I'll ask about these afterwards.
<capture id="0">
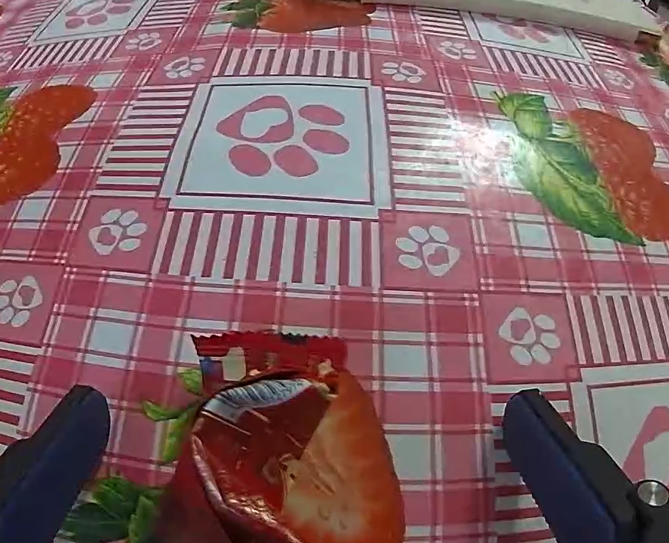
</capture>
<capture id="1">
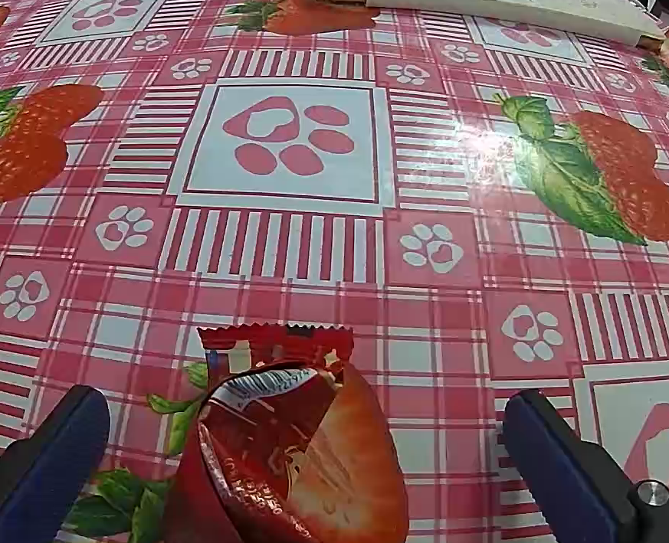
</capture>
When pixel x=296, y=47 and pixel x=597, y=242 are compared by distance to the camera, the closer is pixel x=597, y=242.
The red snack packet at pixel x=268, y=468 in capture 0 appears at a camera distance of 3.1 in.
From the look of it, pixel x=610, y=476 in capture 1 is 2.8 in from the camera.
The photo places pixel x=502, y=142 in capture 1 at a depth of 6.7 in.
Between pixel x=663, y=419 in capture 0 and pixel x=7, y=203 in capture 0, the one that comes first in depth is pixel x=663, y=419 in capture 0.
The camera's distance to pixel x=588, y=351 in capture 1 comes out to 4.9 in.
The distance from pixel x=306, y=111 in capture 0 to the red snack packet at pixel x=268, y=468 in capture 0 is 5.2 in.
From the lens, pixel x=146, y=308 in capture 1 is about 4.9 in away.
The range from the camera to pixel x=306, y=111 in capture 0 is 6.7 in.
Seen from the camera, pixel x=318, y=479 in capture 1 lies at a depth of 4.1 in.
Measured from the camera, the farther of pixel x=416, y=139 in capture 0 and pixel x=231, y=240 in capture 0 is pixel x=416, y=139 in capture 0.
